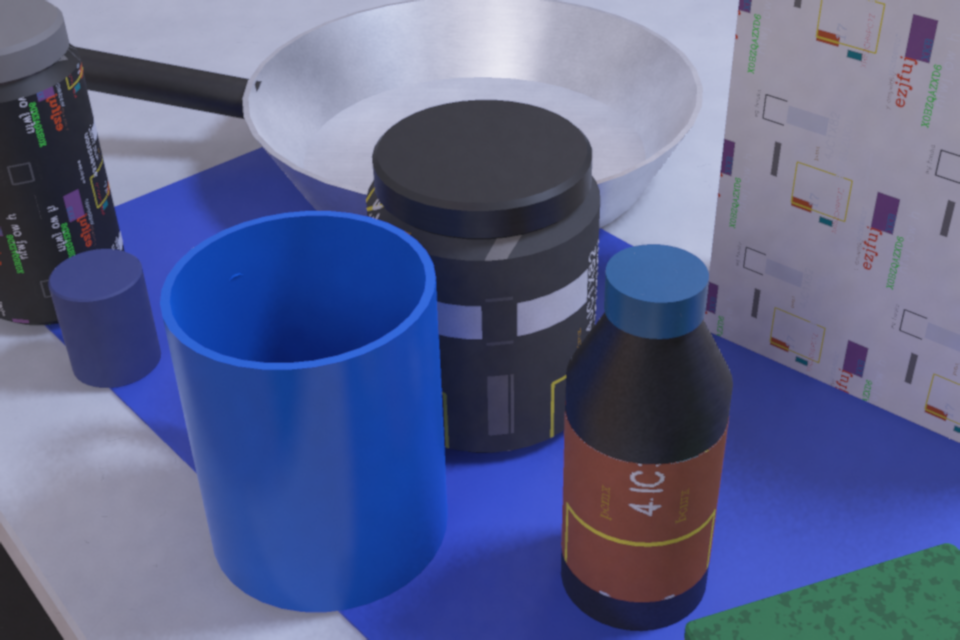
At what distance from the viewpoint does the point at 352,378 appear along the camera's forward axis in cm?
37.2

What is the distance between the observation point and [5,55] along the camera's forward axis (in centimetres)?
48.8

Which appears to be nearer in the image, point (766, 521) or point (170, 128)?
point (766, 521)

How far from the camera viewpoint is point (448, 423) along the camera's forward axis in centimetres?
47.8

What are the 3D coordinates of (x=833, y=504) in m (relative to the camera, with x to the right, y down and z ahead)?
(0.133, 0.069, 0.465)

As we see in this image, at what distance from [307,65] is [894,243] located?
36.7 cm

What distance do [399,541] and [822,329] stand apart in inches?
7.91

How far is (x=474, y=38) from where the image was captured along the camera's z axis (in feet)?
2.455

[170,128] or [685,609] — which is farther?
[170,128]

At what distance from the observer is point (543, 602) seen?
43.1 cm

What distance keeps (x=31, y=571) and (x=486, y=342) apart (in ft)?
0.615

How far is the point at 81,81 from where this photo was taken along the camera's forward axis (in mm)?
525

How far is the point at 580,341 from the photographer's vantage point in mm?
475

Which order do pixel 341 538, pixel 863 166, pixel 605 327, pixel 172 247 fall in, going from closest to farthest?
pixel 605 327
pixel 341 538
pixel 863 166
pixel 172 247

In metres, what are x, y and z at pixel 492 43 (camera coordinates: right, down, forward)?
(0.008, -0.167, 0.748)

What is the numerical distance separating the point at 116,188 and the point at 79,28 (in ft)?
0.736

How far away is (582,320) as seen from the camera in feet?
1.542
